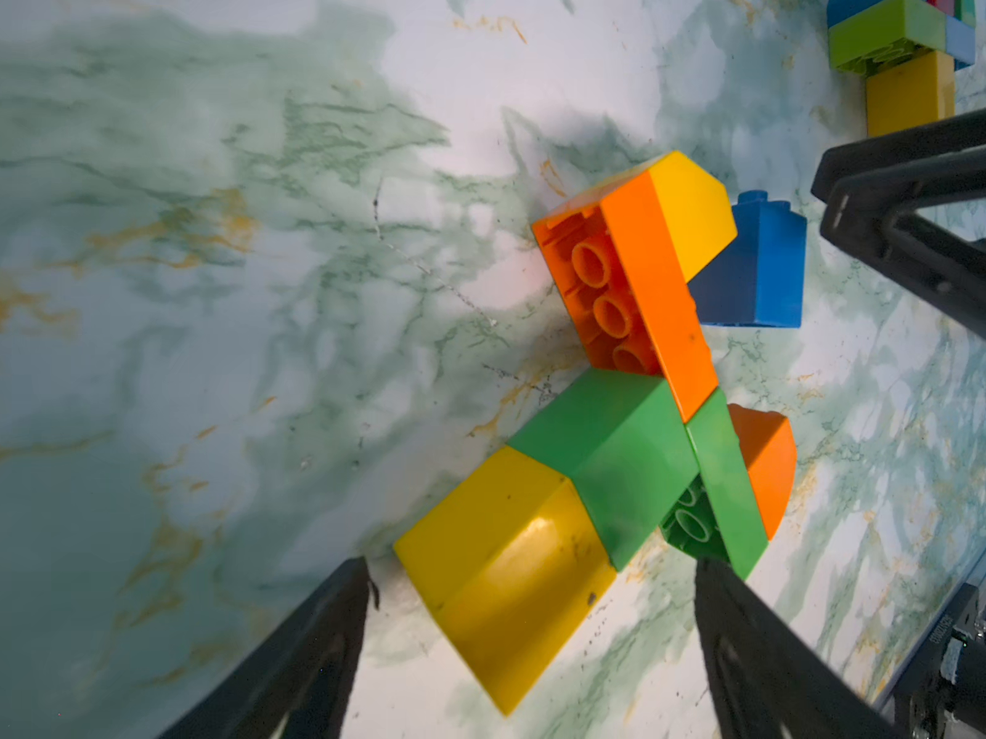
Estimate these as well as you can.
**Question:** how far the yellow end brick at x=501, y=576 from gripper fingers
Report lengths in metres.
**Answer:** 0.006 m

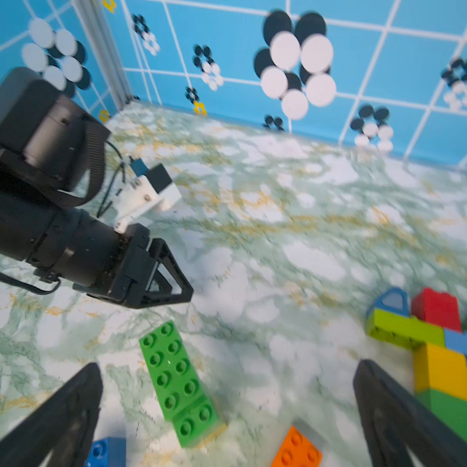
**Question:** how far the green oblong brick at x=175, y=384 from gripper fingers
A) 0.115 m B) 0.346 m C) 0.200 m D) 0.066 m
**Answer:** A

